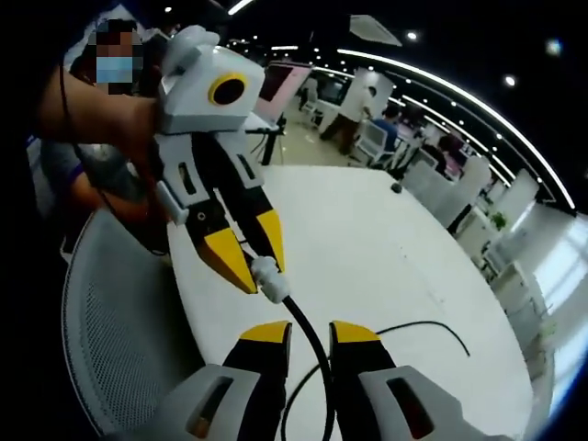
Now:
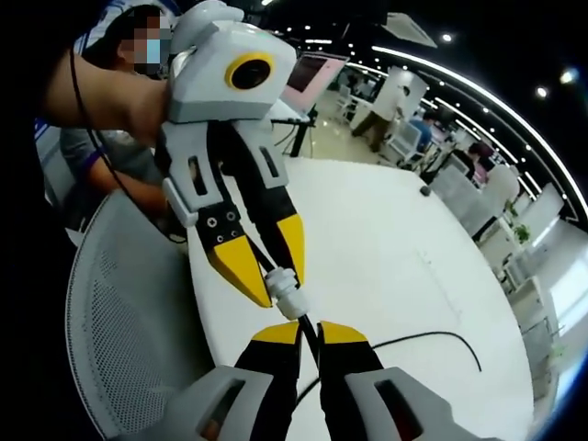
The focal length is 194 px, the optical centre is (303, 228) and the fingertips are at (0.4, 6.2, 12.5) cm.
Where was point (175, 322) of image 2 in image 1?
[164, 329]
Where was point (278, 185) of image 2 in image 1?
[255, 185]
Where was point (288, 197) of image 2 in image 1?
[264, 195]
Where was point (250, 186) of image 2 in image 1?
[230, 188]
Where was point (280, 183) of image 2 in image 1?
[257, 184]
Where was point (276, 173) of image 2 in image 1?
[252, 175]
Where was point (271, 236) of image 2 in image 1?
[251, 231]
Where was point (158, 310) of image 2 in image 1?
[145, 318]
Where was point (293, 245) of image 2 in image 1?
[272, 236]
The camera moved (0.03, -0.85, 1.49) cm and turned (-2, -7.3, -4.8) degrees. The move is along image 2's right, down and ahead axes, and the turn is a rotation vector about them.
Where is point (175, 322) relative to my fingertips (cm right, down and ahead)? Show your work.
Match in image 1: (164, 329)
Lens distortion: too large to triangulate
Estimated depth ≈ 22.8 cm
Right of the camera ≈ -19.8 cm
Down from the camera ≈ 14.8 cm
Offset = (right, down, depth) − fingertips = (-19.8, 14.8, 22.8) − (0.4, 6.2, 12.5) = (-20.2, 8.6, 10.3) cm
Would closing now pinch that exact spot? no
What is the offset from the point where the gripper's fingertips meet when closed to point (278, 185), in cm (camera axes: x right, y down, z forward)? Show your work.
Match in image 1: (255, 185)
Lens distortion: small
With the camera's turn undone = (255, 185) rotated by (2, 7.3, 4.8) degrees = (284, 176)
Shift in y = 176 − 185 = -9 px, too small to triangulate
Estimated depth ≈ 13.3 cm
Right of the camera = (x − centre x) × depth ÷ focal length = (278 − 303) × 13.3 ÷ 194 = -1.7 cm
Down from the camera = (y − centre y) × depth ÷ focal length = (185 − 228) × 13.3 ÷ 194 = -2.9 cm
Offset = (right, down, depth) − fingertips = (-1.7, -2.9, 13.3) − (0.4, 6.2, 12.5) = (-2.1, -9.1, 0.8) cm
Would closing now pinch that exact spot? no
